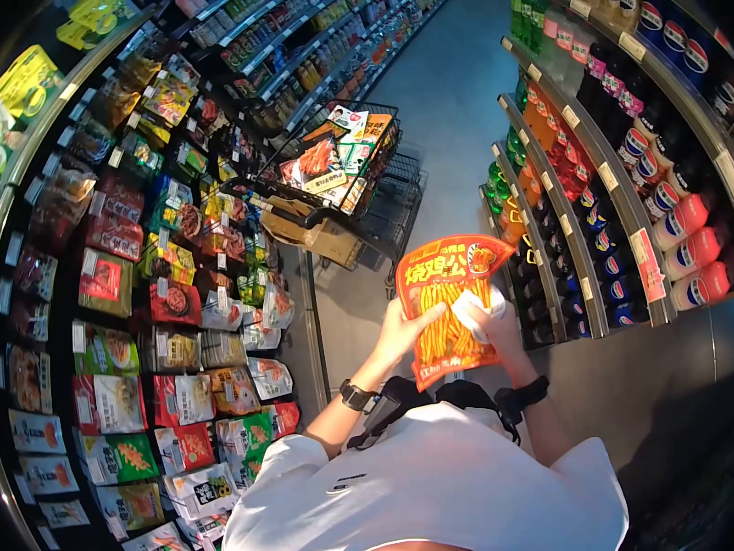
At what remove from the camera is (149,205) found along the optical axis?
0.903 metres

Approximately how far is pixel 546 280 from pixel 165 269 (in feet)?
4.971

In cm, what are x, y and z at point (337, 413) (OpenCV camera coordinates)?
(-4.7, 21.5, 40.3)

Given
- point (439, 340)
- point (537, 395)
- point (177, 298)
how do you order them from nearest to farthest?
point (537, 395)
point (439, 340)
point (177, 298)

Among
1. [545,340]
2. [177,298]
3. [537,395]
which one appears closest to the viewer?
[537,395]

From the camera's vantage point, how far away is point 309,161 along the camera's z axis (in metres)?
0.987

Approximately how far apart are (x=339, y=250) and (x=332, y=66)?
160.8 centimetres

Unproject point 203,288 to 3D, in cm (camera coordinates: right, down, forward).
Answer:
(-73.9, 5.4, 112.3)

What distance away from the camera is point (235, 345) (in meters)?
1.159

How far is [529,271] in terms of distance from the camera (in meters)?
1.126

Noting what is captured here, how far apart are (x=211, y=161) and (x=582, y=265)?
184.6cm

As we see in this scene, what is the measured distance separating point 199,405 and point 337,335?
1.034 meters

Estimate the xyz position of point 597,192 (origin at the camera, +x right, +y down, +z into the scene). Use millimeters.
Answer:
(602, -223, 532)

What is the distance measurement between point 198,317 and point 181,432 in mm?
451

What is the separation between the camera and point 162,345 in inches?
27.35

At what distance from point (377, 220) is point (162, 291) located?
40.79 inches

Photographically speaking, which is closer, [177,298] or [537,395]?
[537,395]

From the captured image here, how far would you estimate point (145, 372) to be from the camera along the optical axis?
778 mm

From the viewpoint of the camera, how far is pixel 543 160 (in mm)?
761

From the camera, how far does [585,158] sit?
0.553 meters

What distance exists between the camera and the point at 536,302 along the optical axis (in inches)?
42.94
